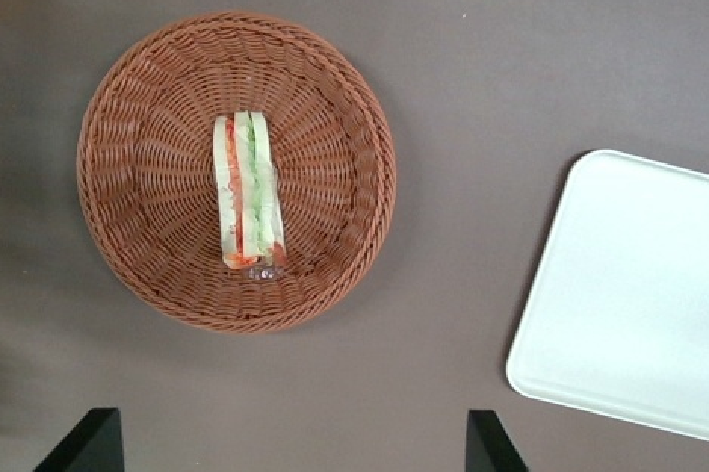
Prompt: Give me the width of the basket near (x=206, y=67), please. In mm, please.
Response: 291 mm

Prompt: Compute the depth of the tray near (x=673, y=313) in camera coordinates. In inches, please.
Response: 23.4 in

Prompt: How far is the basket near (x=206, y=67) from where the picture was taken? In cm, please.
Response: 55.0 cm

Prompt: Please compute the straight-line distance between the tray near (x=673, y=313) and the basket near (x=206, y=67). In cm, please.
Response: 52.4 cm

